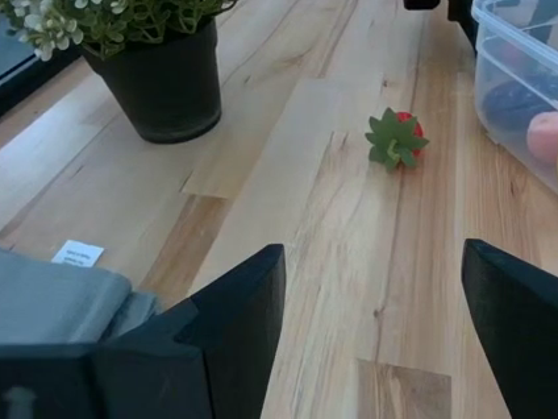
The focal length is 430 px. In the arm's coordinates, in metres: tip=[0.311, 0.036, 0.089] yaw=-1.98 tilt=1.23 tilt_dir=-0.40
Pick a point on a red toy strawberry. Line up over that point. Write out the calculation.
Red toy strawberry: pixel (396, 136)
Going straight down, the gripper lands at: (363, 417)
Offset right in the picture ≈ 0.027 m
Offset up in the picture ≈ 0.150 m
Picture right, in the arm's axes = (cos(yaw), sin(yaw)) = (cos(-1.98), sin(-1.98)) = (-0.398, -0.917)
Picture up, in the arm's axes = (-sin(yaw), cos(yaw)) = (0.917, -0.398)
Move = offset right · picture right + offset up · picture up = 0.027 · (-0.398, -0.917) + 0.150 · (0.917, -0.398) = (0.127, -0.084) m
New position = tip + move = (0.311, 0.036) + (0.127, -0.084) = (0.438, -0.048) m
Length of the move = √(0.127² + (-0.084)²) = 0.152 m
Lined up to begin with (within 0.02 m)? 0.152 ≥ 0.02, so no
